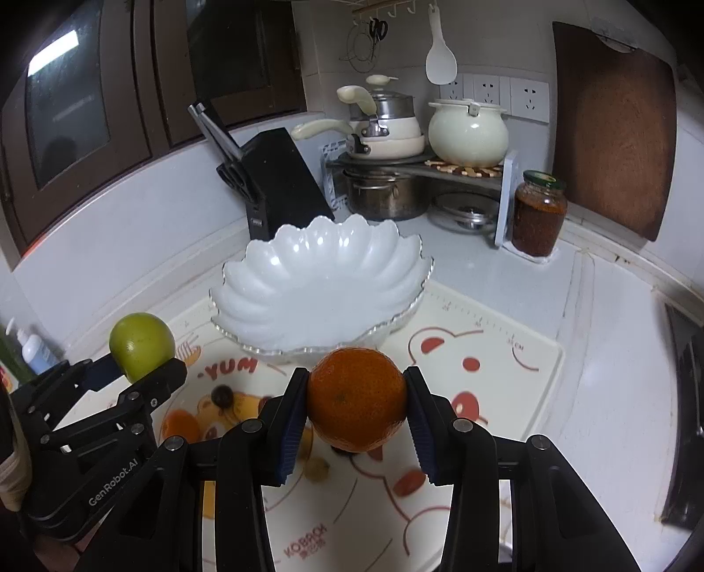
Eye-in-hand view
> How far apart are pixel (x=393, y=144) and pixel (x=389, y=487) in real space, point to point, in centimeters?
~54.1 centimeters
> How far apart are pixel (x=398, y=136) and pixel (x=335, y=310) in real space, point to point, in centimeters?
~36.7 centimeters
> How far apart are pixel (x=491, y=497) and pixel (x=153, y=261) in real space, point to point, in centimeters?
~57.9 centimeters
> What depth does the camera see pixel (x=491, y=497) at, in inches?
Looks like 1.7 inches.
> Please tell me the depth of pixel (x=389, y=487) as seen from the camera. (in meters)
0.193 meters or so.
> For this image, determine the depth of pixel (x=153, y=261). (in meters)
Roughly 0.417 meters.
